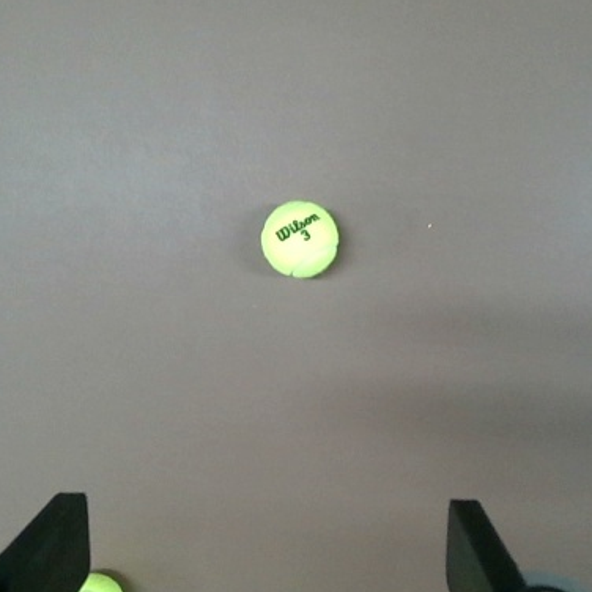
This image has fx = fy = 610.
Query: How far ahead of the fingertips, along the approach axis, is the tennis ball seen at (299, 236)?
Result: 0.368 metres
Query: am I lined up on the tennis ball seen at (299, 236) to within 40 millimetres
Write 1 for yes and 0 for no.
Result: 0
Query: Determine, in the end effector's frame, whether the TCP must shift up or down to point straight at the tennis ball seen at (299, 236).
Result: up
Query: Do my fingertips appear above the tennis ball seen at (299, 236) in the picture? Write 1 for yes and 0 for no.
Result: 0
